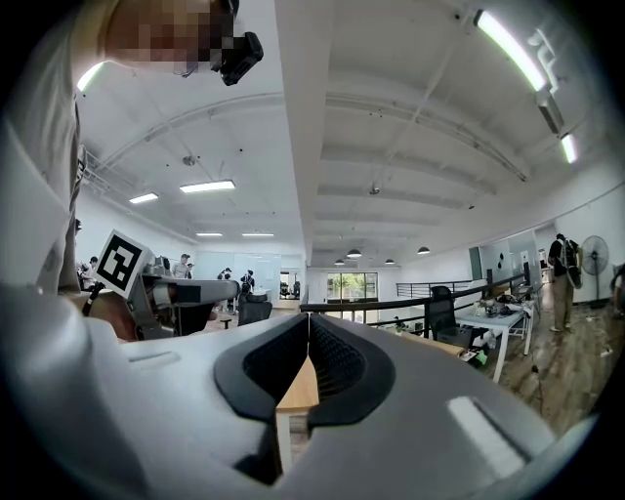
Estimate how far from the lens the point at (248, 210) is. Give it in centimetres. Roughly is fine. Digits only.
526
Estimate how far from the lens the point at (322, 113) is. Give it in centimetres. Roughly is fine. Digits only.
72
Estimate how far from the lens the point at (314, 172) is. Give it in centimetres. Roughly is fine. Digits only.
124
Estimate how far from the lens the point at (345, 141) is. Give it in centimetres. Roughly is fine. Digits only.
243
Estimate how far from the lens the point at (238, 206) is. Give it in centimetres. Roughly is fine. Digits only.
495
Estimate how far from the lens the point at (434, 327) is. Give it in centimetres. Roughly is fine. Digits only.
119
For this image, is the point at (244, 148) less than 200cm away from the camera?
no
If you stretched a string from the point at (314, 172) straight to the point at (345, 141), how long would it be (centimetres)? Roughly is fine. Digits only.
188
